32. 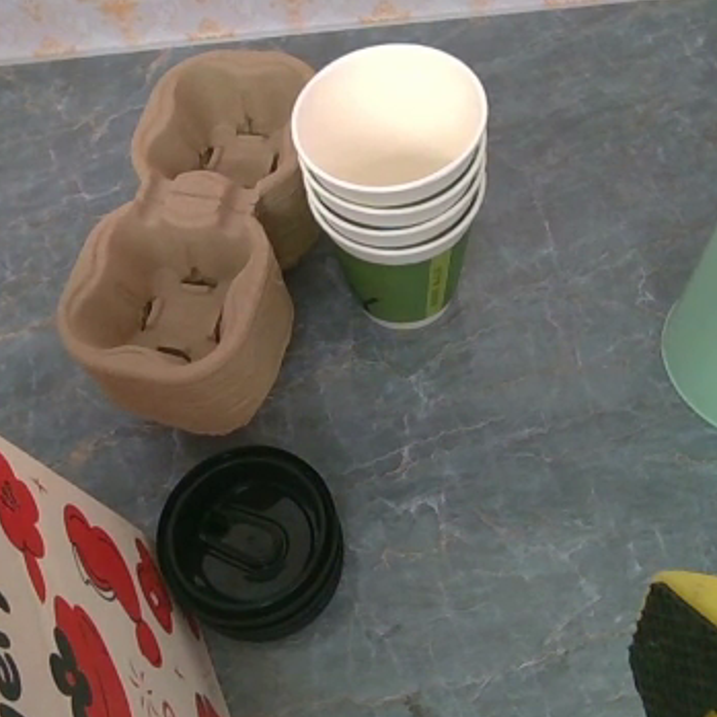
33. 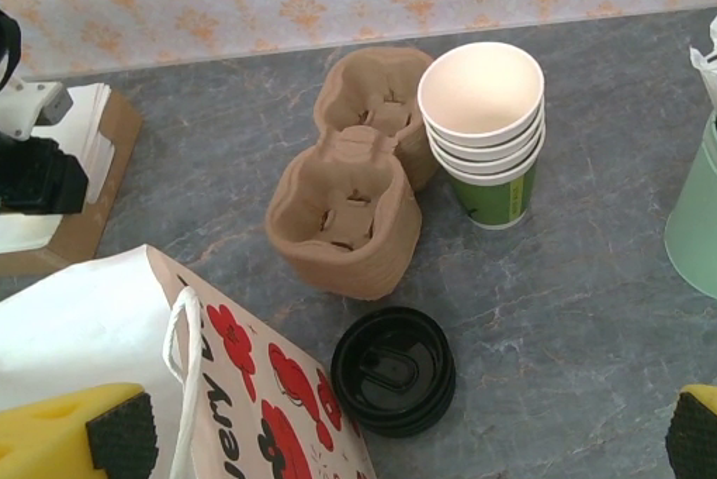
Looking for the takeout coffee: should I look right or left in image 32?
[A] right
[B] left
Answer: B
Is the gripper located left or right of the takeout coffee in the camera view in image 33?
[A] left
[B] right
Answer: A
